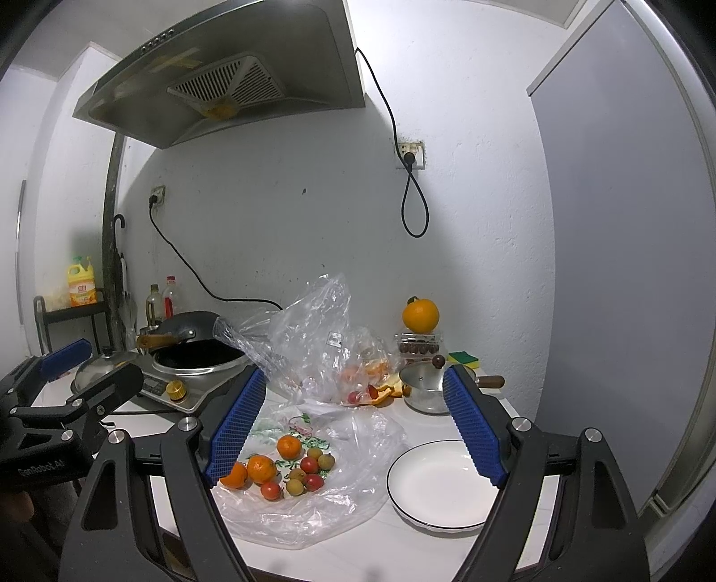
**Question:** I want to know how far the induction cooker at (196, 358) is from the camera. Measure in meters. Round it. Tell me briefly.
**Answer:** Close to 0.57 m.

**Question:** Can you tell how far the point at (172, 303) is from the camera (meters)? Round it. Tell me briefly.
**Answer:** I'd estimate 0.83 m.

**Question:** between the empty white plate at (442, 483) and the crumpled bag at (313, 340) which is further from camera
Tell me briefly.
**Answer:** The more distant is the crumpled bag.

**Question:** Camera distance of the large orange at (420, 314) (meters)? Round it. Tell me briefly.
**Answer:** 0.68 m or so.

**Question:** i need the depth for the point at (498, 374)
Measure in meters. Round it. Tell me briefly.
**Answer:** About 0.80 m from the camera.

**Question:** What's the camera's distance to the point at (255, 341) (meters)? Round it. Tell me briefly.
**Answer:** The depth is 0.65 m.

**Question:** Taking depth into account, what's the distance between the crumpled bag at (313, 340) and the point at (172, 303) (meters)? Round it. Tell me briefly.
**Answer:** Best guess: 0.62 m.

